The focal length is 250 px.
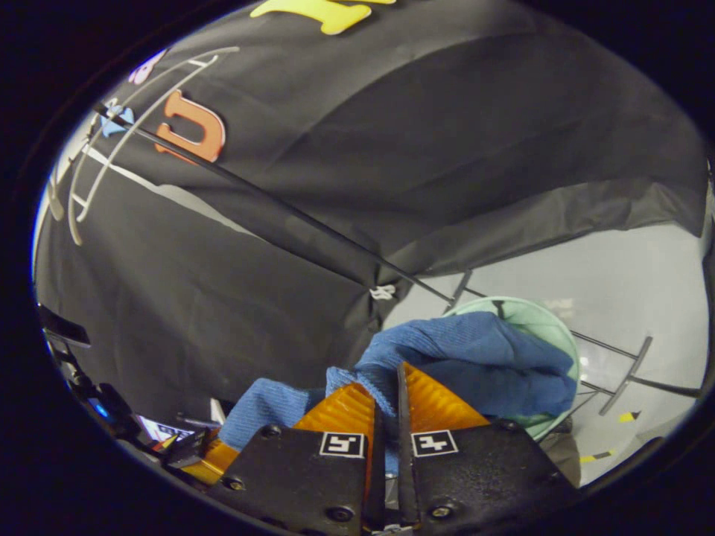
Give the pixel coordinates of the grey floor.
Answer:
(638, 275)

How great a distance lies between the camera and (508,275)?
80.8 centimetres

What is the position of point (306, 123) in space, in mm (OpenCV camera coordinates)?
(-130, -375, 445)

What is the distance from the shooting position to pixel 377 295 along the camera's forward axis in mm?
1076

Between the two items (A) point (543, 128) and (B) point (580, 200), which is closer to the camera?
(A) point (543, 128)

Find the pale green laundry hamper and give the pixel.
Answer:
(549, 320)

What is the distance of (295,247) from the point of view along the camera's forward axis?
938mm

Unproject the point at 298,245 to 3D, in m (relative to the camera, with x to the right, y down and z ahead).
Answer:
(-0.239, -0.103, 0.930)

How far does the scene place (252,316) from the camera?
890 mm

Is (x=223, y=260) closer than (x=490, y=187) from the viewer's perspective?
No

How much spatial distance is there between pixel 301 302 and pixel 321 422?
92.7 centimetres

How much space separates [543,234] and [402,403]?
0.900m

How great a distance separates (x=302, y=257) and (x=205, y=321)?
52.2 centimetres

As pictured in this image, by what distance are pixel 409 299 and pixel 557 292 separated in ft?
2.148

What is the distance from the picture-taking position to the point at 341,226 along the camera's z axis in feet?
2.692

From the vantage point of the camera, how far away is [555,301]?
603mm

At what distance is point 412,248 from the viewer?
3.177 feet

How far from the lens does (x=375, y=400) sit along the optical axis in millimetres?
99

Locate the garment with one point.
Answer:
[482, 365]

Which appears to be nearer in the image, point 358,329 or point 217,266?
point 217,266
